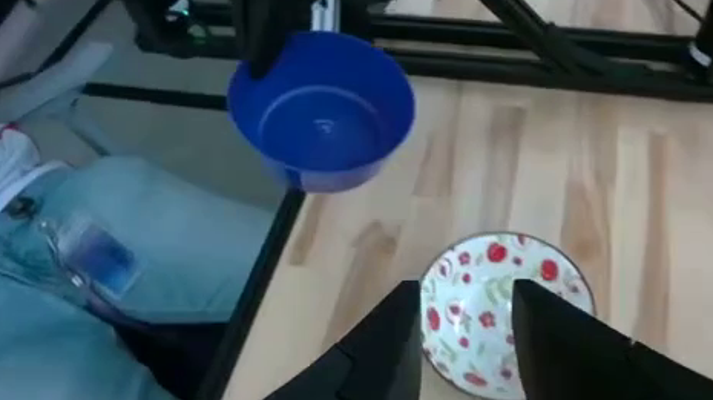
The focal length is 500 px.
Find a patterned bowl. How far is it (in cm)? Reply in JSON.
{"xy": [468, 279], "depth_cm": 37.5}
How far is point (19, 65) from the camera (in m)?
2.02
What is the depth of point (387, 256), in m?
0.42
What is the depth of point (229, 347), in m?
0.39
